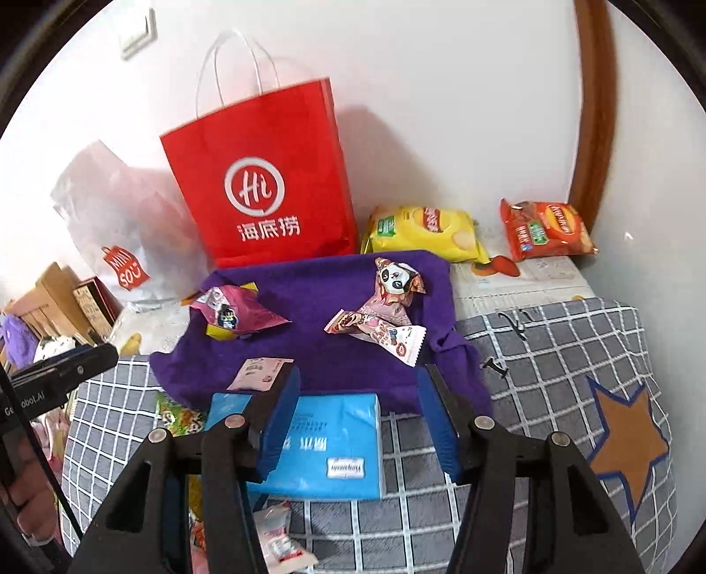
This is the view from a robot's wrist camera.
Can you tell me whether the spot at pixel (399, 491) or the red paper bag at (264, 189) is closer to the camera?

The spot at pixel (399, 491) is closer to the camera.

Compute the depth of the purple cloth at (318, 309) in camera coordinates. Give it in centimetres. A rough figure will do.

The camera is 35 centimetres from the purple cloth at (318, 309).

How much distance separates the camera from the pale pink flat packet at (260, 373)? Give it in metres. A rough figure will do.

About 0.26 metres.

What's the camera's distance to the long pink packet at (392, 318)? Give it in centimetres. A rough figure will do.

Maybe 30 centimetres.

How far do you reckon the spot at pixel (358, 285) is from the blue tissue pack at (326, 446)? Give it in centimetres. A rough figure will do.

23 centimetres

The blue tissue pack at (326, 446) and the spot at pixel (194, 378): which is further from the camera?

The spot at pixel (194, 378) is deeper.

